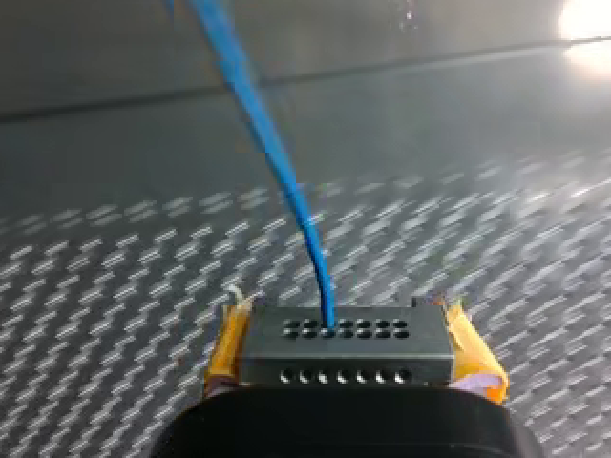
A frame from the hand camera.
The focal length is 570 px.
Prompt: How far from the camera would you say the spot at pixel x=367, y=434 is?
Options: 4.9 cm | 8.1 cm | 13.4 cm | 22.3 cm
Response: 8.1 cm

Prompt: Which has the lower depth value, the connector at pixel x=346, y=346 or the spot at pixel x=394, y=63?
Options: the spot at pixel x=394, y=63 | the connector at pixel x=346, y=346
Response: the connector at pixel x=346, y=346

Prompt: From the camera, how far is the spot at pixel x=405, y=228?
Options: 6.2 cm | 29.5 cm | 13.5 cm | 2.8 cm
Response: 29.5 cm

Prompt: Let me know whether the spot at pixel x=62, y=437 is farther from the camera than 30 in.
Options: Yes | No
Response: No

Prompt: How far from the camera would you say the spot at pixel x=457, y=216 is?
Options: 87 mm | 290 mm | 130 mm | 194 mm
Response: 290 mm

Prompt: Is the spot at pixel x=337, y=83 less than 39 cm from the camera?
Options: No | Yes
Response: Yes

